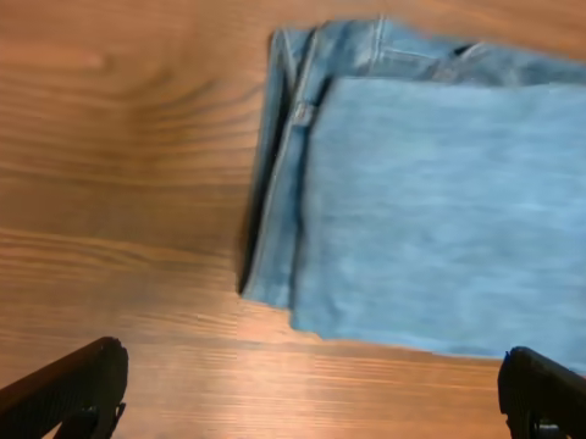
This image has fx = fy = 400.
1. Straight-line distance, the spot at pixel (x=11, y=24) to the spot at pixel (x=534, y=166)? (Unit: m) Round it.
Around 0.36 metres.
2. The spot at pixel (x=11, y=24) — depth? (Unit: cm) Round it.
About 25 centimetres.
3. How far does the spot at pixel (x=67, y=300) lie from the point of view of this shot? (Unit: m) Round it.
Approximately 0.29 metres.
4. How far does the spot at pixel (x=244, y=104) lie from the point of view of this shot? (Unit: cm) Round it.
It's about 28 centimetres away.
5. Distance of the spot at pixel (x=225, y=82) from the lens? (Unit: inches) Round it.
11 inches or so.
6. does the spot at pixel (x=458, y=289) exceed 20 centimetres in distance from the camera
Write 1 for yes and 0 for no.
1
